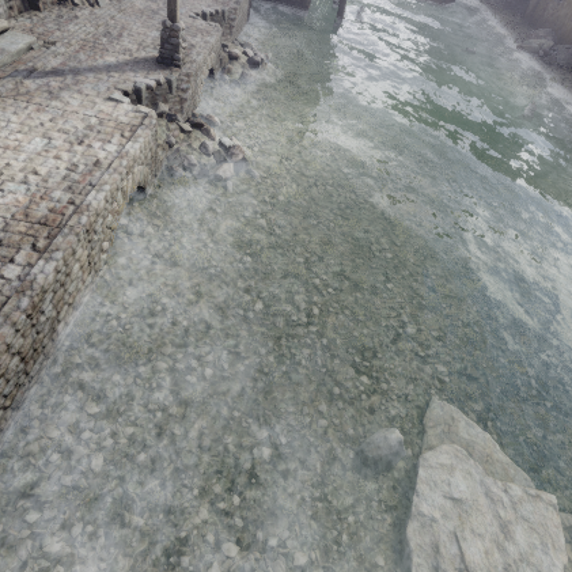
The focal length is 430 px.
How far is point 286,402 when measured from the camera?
894cm

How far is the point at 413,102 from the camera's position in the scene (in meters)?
20.5

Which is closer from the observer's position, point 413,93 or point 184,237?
point 184,237

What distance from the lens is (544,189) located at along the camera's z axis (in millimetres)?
17147

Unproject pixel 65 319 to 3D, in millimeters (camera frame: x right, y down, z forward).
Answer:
(-3999, 544, 8529)

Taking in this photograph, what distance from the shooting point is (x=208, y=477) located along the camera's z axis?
25.6 ft

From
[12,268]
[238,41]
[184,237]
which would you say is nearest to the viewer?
[12,268]

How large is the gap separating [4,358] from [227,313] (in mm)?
4238

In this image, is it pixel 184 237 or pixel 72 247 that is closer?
pixel 72 247

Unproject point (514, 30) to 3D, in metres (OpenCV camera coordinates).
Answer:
(18.78, -21.07, 31.98)

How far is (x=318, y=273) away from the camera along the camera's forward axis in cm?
1145

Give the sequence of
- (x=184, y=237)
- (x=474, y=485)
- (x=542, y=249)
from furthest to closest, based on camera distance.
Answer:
(x=542, y=249)
(x=184, y=237)
(x=474, y=485)

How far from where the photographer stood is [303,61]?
20.7 meters

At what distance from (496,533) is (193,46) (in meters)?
16.2

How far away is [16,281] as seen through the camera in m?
7.41

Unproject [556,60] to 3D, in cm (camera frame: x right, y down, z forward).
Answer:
(1931, -1614, 2774)

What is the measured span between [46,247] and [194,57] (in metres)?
9.40

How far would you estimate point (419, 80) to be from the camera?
22964mm

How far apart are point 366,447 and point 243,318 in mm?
3697

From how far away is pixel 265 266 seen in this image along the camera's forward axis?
11.2 metres

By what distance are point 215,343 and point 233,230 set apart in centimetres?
353

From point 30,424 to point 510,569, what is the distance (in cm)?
808
